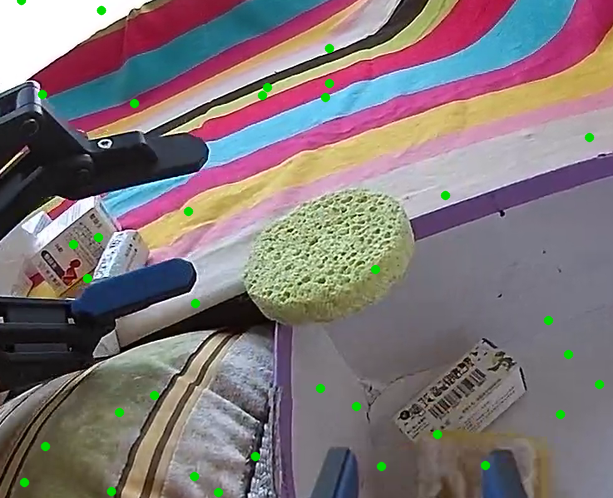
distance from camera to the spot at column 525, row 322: 0.29 metres
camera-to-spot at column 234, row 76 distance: 0.65 metres
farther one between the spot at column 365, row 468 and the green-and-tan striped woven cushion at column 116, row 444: The spot at column 365, row 468
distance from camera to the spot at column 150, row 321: 0.29 metres
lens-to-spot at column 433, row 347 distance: 0.30 metres
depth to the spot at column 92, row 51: 0.75 metres
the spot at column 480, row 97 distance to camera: 0.34 metres
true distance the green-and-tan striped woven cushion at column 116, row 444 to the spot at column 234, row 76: 0.56 metres
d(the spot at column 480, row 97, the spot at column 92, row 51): 0.66 metres
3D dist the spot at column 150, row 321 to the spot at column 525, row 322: 0.22 metres
